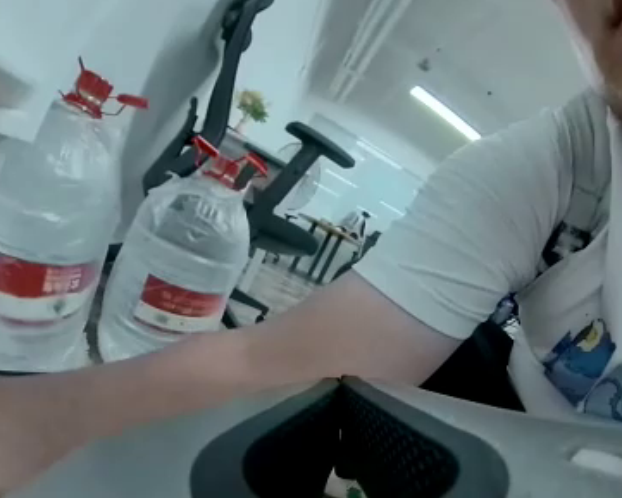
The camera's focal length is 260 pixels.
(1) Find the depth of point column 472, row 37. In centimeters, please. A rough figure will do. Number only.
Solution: 263
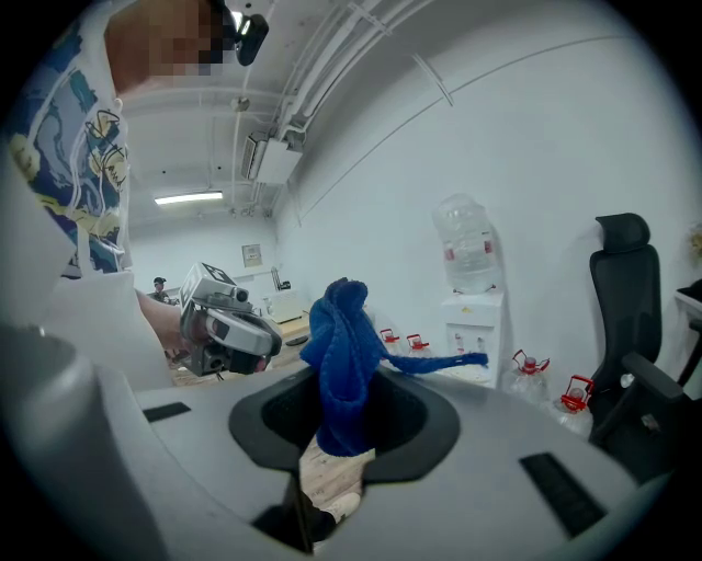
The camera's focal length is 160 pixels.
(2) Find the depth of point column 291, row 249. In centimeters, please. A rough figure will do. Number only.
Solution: 324
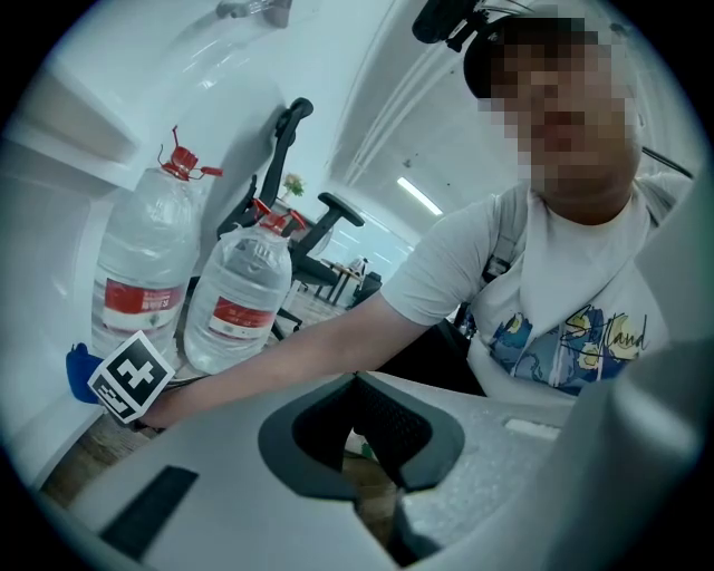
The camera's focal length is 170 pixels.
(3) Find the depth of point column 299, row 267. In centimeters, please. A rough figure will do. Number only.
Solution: 72
